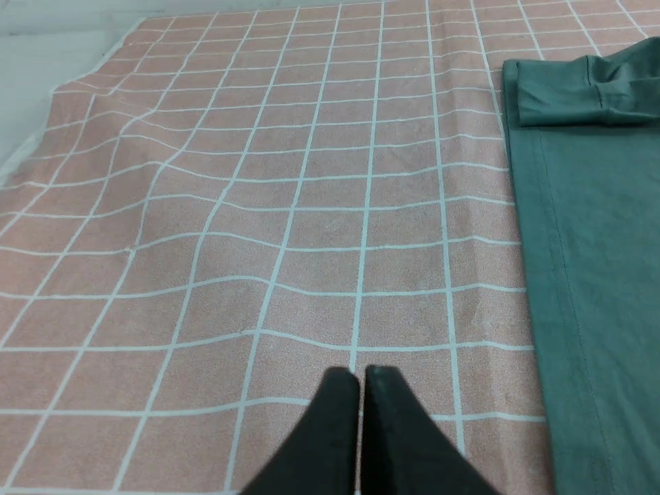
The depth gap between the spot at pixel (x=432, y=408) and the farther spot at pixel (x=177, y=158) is 0.186 m.
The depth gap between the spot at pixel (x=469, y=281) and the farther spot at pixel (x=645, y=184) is 0.050 m.
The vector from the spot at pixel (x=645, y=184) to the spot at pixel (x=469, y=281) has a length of 0.141 m.
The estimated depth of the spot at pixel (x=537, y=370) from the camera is 0.278 m.
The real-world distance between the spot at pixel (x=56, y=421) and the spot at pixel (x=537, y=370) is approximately 0.221 m.
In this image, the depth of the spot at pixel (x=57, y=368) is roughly 0.314 m.
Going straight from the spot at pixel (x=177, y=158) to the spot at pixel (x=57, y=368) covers 0.190 m.
